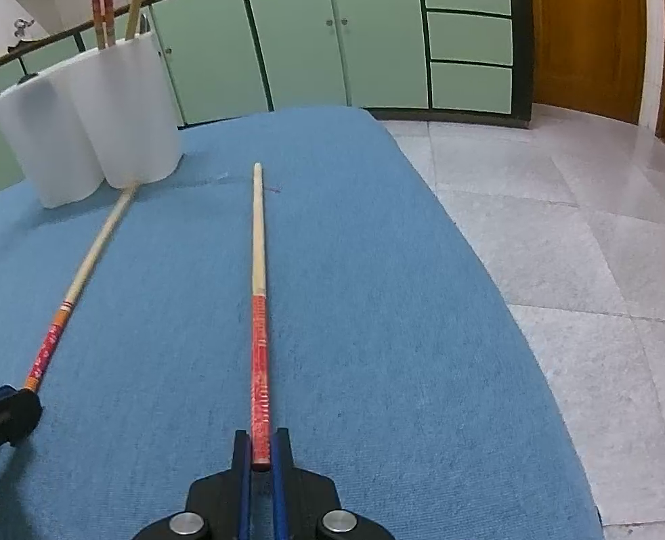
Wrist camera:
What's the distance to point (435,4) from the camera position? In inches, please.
57.2 in.
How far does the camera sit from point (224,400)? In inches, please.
5.8 in.
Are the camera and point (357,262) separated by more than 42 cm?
No.
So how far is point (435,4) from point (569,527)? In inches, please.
72.9 in.
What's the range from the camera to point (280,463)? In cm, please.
9.4 cm.
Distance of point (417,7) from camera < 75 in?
Yes.
